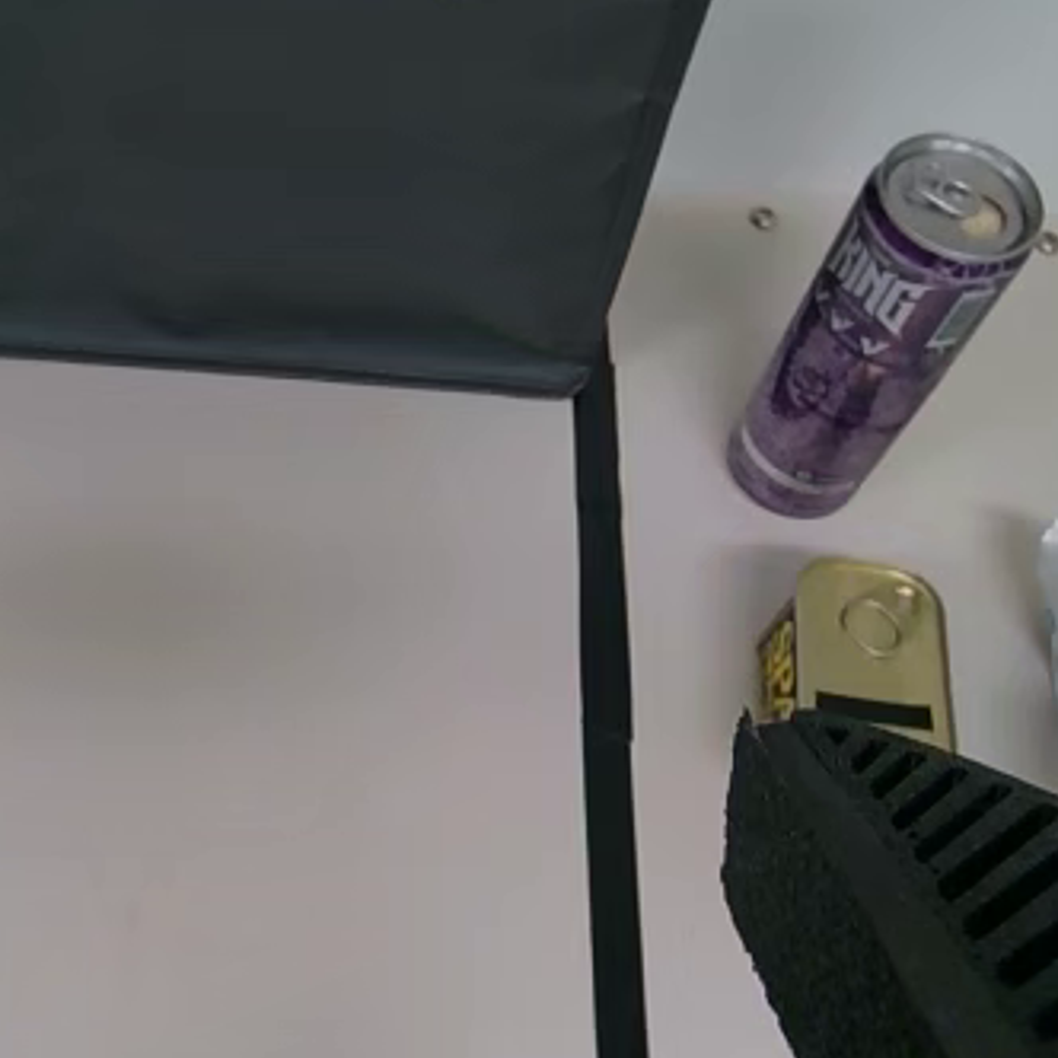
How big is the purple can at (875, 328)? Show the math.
Real span ≈ 15.5 cm
Endpoints: (759, 502), (995, 150)
Apparent span = √((995 − 759)² + (502 − 150)²) = 424 px
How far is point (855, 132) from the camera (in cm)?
57.1
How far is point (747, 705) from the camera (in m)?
0.483
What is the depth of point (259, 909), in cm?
43.5
